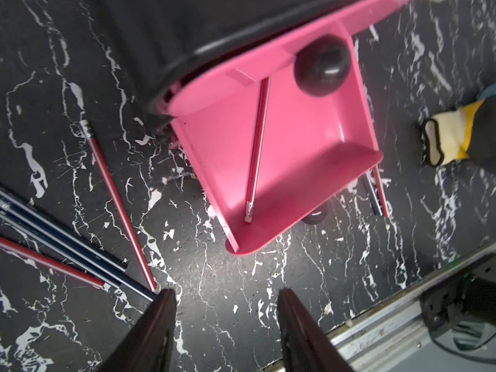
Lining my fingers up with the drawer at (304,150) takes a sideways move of 7.8 cm right.
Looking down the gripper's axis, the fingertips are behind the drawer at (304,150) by 14.8 cm.
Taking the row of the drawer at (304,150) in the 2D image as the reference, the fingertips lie below it.
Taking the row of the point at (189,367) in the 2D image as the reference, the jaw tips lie above it.
